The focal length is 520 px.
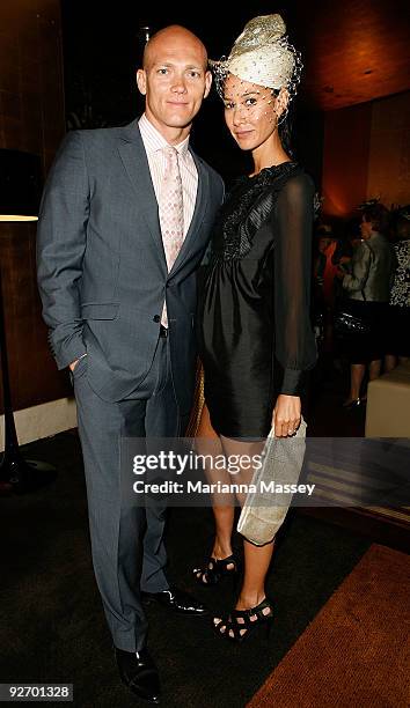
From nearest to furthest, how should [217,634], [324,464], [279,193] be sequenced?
[279,193] → [217,634] → [324,464]

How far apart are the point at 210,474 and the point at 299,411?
23.7 inches

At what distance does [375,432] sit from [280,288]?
2.30m

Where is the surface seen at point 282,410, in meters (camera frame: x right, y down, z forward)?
(0.26, 0.19, 1.78)

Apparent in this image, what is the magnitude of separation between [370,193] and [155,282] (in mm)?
9450

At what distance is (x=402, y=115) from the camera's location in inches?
373

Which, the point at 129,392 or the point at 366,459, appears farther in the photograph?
the point at 366,459

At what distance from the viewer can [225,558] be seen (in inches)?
92.0

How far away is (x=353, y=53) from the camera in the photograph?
601 centimetres

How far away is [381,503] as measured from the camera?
3.05m

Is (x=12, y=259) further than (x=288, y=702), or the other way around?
(x=12, y=259)

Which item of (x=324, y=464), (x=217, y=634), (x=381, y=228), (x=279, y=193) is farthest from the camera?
(x=381, y=228)

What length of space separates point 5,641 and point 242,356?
4.73 feet

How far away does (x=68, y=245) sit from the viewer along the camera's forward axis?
1.61 meters

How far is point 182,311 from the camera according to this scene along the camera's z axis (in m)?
1.81

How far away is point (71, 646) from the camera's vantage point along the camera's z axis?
1982mm

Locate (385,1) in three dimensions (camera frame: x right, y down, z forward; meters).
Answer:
(1.61, -3.16, 4.65)

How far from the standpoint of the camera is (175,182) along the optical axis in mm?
1734

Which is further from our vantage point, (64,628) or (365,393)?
(365,393)

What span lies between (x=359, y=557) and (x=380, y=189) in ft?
28.9

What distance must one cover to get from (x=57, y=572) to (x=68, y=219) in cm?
169

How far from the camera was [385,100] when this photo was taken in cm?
959

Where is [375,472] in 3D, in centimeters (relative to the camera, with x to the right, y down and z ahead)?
(116, 80, 351)
